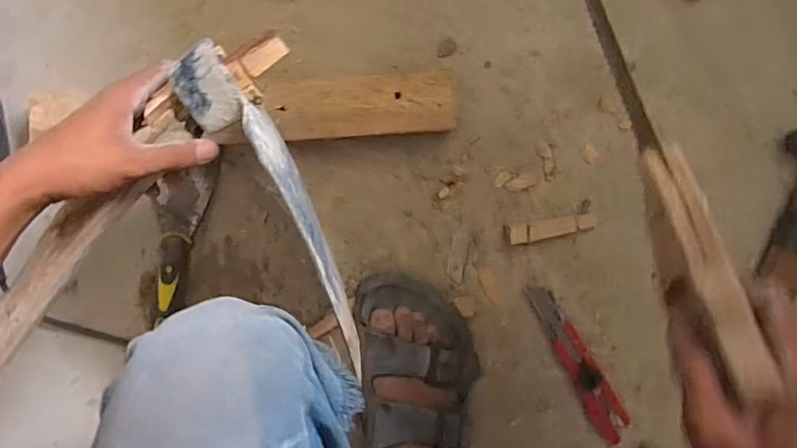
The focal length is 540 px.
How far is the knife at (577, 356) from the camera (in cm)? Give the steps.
Edge pixels: (539, 285), (619, 445)
Real size across the line of sight ≈ 18.4 cm
Size in the image = sqrt((619 - 539)^2 + (445 - 285)^2) = 179 px
Distance = focal length * real size / size in the image = 540 * 18.4 / 179 = 55.5 cm
